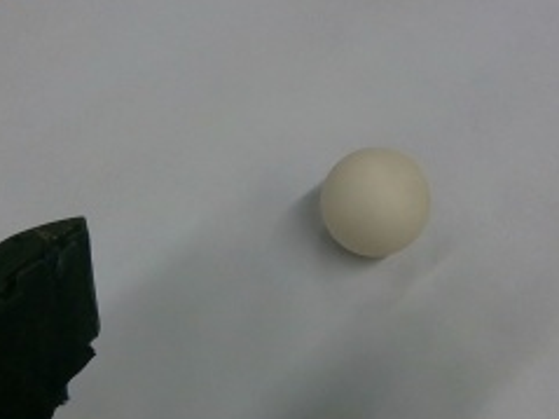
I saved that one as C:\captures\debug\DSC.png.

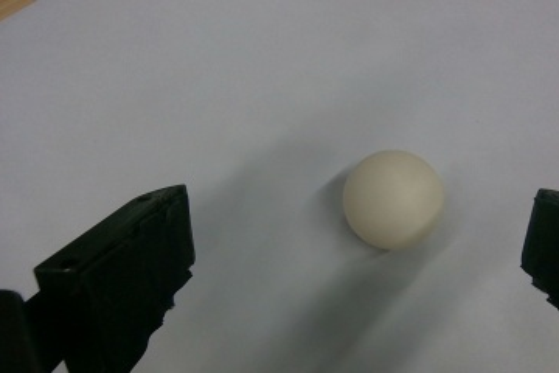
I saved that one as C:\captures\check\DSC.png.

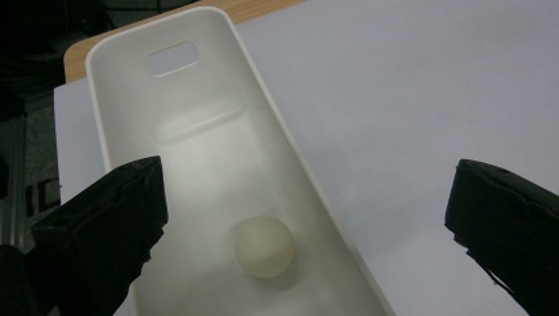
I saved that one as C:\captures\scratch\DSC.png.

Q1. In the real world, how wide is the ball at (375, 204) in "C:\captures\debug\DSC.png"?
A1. To grasp the ball at (375, 204) in "C:\captures\debug\DSC.png", the gripper must open about 3.9 cm.

